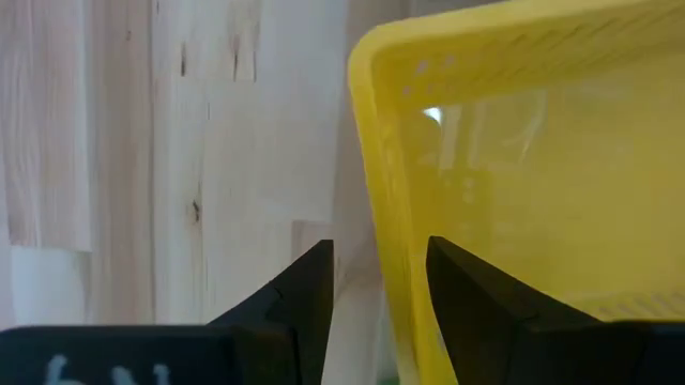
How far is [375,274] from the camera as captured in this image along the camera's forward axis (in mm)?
195

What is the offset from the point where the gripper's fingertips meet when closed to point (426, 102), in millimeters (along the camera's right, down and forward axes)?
(29, -64, 62)

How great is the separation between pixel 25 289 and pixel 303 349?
0.219 meters

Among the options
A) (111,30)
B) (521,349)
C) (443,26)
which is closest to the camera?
(521,349)

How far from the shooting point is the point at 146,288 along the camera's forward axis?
0.641 ft

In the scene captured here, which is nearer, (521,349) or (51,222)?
(521,349)

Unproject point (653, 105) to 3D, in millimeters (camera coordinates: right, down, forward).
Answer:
(155, -45, 174)

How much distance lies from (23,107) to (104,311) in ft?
0.387

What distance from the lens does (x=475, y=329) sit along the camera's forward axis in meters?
0.073

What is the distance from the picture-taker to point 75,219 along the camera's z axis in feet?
0.618

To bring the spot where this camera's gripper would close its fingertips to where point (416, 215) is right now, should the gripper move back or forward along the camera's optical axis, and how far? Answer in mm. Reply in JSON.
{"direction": "forward", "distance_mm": 76}

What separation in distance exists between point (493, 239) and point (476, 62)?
98 millimetres

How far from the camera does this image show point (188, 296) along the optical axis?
0.197 m

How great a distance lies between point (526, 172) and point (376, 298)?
10.6 centimetres

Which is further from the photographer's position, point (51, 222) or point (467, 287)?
point (51, 222)

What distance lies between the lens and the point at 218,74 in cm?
17.7

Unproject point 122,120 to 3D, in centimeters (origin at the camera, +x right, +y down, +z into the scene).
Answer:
(-11.7, -3.9, 18.0)

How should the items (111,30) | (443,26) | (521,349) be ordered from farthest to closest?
(111,30) → (443,26) → (521,349)

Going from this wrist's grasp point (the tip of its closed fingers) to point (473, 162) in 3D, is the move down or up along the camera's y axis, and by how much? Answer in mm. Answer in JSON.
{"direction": "up", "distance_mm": 36}

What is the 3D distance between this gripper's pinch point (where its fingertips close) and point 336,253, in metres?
0.087

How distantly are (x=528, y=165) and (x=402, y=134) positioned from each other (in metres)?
0.068

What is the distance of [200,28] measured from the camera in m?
0.173

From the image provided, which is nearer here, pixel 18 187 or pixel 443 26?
pixel 443 26

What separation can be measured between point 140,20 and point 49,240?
12.9 cm

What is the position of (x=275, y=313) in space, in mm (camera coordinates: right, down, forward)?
(-12, 21, 61)

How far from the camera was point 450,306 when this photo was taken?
0.086 metres

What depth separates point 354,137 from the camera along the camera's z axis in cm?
18.2
